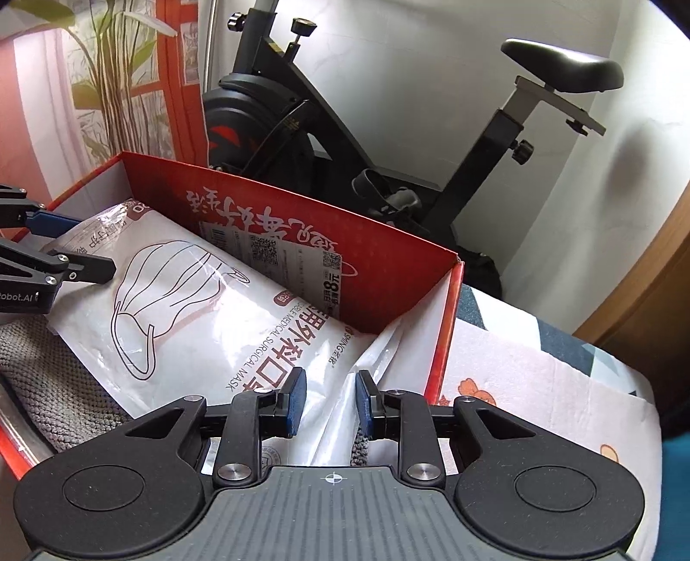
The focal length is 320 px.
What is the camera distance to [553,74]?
34.6 cm

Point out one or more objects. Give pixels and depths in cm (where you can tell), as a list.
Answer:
- box (328, 242): 21.6 cm
- grey cloth (56, 384)
- cartoon-print sheet (539, 380): 28.2 cm
- plant-print curtain (99, 86): 34.7 cm

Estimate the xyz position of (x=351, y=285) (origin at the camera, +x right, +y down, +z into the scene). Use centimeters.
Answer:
(1.6, -1.2, 23.4)

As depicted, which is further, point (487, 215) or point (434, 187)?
point (487, 215)

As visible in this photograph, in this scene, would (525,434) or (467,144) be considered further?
(467,144)

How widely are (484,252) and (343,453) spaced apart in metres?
1.077

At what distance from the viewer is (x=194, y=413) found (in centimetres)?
7.9

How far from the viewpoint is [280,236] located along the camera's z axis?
22.9 centimetres

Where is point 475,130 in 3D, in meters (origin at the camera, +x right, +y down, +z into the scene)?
(0.414, -0.486, 0.753)

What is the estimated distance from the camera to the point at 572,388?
279 mm

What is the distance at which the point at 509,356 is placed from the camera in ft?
0.983

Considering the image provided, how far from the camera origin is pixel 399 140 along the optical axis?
880mm

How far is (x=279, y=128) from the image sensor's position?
661mm

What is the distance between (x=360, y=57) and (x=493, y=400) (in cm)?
93.0

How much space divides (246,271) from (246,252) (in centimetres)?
6.9

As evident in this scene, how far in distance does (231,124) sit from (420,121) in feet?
1.749

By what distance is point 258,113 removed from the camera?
671 millimetres

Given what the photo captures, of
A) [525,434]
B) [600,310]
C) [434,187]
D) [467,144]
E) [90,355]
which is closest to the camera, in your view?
[525,434]
